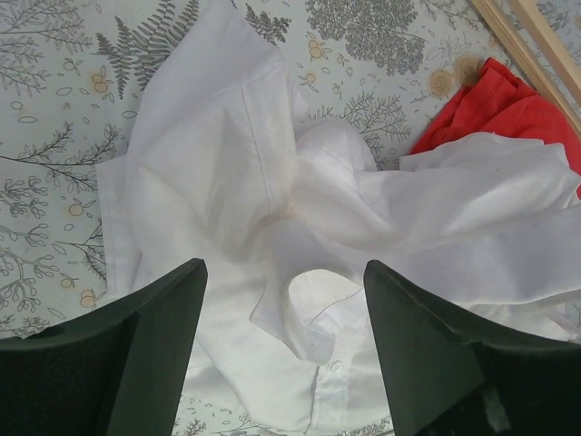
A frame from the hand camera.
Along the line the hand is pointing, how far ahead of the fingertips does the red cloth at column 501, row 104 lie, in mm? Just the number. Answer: 246
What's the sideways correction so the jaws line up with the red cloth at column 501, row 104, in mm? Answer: 222 right
